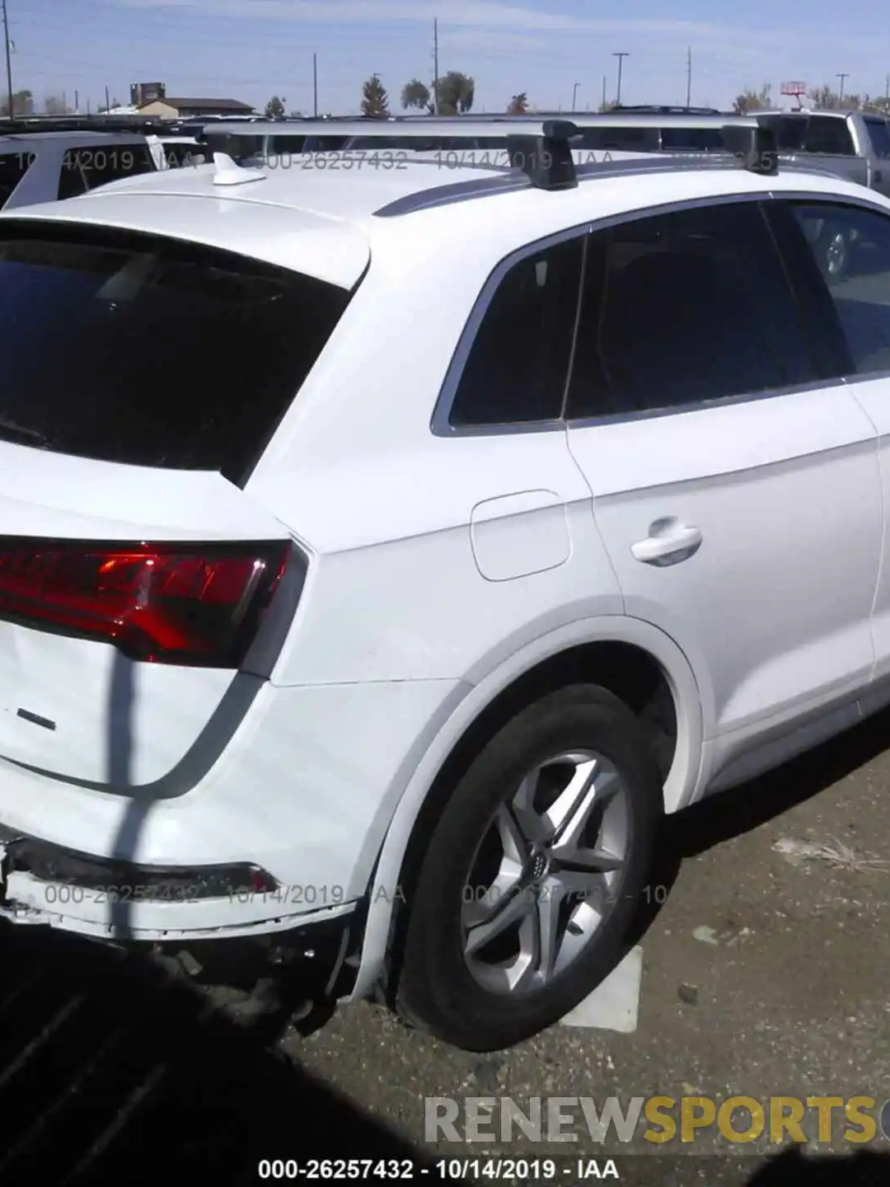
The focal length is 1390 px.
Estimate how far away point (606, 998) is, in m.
3.31
